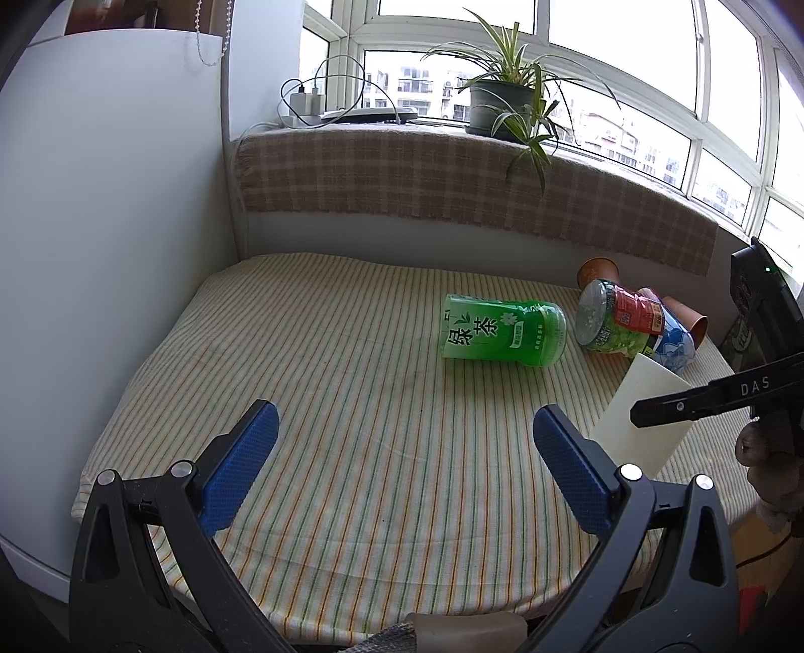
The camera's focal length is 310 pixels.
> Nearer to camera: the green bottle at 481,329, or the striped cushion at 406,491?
I'd say the striped cushion.
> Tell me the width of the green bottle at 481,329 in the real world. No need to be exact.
Around 54 mm, I'd say.
